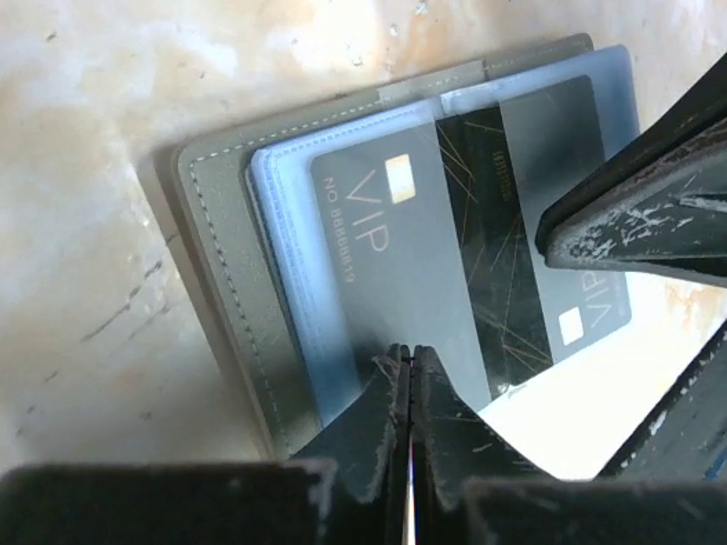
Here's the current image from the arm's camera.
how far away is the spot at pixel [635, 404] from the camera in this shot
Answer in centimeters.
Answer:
25.7
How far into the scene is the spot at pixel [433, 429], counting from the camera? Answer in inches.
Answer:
3.7
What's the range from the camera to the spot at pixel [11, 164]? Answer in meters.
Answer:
0.105
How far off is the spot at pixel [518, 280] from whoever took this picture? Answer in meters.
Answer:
0.180
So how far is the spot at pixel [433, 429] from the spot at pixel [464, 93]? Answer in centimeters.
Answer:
10.6
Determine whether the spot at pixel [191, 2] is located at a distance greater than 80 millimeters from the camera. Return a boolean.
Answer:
True
